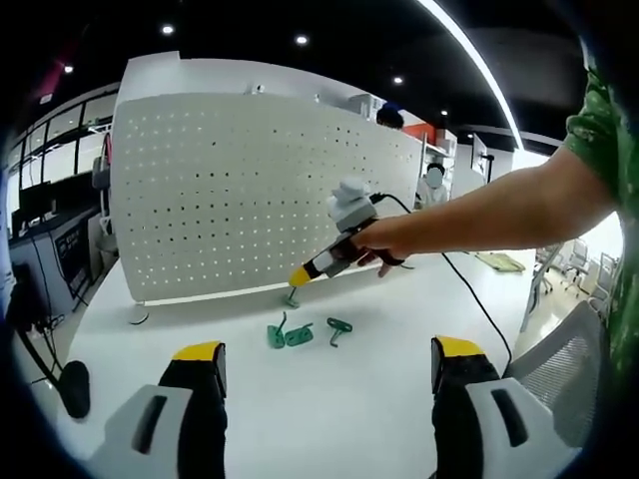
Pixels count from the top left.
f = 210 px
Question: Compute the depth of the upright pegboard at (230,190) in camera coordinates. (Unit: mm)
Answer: 319

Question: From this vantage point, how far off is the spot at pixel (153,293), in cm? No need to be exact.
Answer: 29

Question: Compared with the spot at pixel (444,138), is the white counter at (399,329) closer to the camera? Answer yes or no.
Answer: Yes.

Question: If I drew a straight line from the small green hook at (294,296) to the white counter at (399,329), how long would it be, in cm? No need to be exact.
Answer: 21

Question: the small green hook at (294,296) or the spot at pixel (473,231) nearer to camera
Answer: spot at pixel (473,231)

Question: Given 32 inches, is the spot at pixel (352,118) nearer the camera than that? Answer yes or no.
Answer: Yes.

